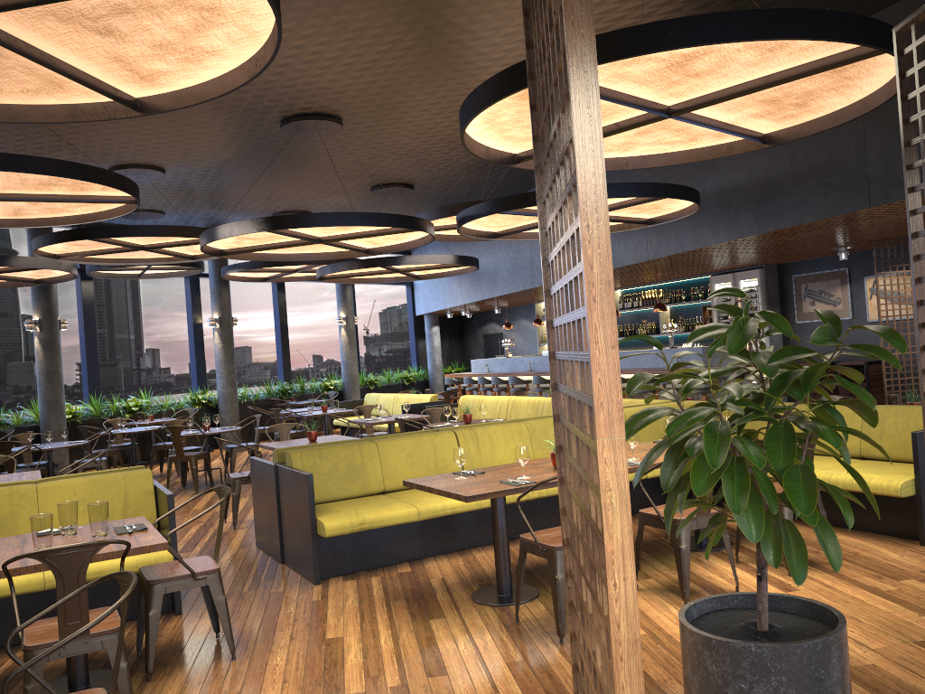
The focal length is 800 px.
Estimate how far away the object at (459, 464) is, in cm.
529.2
